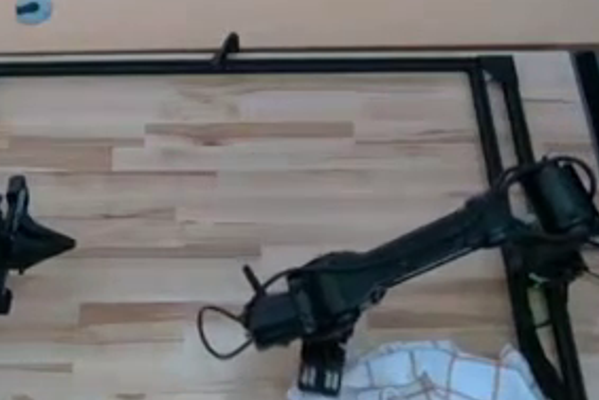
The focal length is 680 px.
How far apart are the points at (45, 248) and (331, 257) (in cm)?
37.2
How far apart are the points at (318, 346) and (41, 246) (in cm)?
38.8
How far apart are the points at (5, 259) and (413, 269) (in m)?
0.50
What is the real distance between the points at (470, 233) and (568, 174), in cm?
12.1
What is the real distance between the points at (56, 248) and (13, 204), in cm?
8.6
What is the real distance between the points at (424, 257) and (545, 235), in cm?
11.6
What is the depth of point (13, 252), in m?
0.85
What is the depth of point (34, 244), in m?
0.87
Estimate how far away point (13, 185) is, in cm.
90.3
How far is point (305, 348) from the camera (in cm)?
91.2
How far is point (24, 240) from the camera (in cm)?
86.1
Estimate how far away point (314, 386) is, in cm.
85.6
